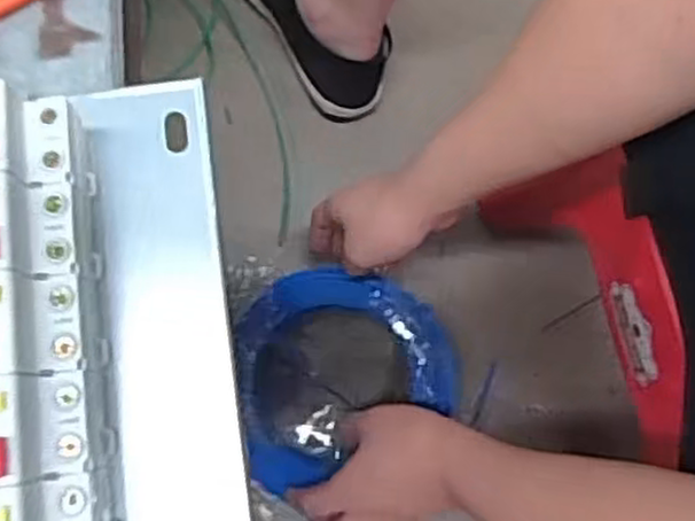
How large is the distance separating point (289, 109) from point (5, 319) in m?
0.596

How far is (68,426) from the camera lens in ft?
0.973

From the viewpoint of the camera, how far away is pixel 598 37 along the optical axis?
397mm

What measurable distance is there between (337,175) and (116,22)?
0.473m

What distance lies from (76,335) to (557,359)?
60.9 cm

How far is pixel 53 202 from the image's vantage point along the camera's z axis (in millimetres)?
309

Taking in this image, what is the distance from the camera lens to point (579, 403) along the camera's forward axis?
813 millimetres

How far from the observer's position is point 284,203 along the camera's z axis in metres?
0.834

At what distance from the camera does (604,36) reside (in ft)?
1.293

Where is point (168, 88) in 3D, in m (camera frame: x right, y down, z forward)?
(-0.083, -0.079, 0.368)

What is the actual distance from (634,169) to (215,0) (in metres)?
0.539

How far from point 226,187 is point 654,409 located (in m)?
0.447

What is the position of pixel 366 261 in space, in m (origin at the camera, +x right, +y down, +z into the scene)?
(0.014, -0.001, 0.623)

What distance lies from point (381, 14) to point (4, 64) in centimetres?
42.2

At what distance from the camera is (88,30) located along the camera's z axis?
15.11 inches

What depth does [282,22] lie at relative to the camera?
0.863 metres

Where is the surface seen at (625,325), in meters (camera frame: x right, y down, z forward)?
(0.195, 0.044, 0.590)

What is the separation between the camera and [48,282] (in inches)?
11.97
